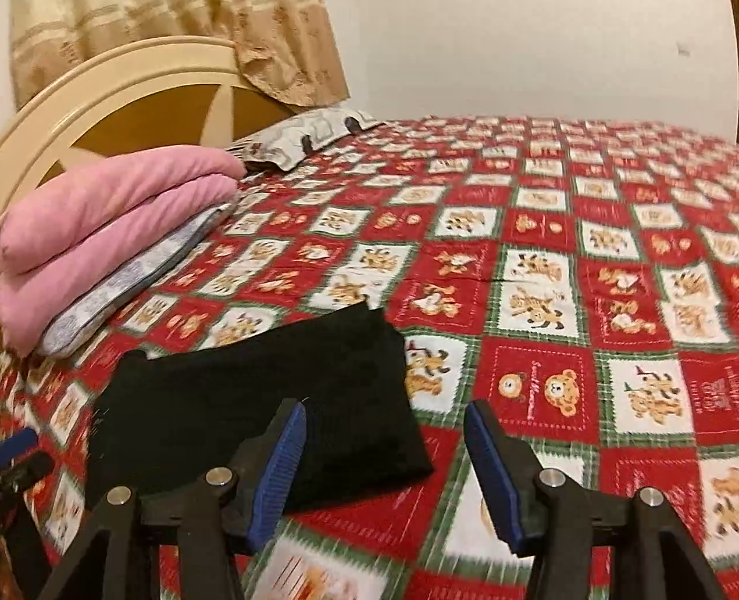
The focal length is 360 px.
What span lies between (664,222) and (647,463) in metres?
0.407

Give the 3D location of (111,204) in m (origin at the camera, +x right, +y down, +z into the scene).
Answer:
(-0.411, -0.156, 0.448)

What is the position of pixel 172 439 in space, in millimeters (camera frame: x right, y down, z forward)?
(-164, 113, 247)

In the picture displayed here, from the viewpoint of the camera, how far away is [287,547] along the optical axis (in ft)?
0.590

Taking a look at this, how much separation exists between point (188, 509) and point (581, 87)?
229.5 cm

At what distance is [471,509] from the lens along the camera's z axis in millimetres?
179

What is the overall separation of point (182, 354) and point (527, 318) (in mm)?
348

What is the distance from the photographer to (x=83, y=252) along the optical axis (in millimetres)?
412

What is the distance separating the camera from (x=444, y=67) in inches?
68.56

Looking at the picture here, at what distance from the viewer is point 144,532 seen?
58 mm

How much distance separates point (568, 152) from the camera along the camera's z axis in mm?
680

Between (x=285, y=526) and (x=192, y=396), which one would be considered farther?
(x=192, y=396)

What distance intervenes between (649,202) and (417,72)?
1.823 metres

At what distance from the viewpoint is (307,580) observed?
0.160 metres

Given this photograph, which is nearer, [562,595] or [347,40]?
[562,595]

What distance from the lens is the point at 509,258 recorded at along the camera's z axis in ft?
1.248

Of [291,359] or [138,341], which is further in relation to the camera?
[138,341]
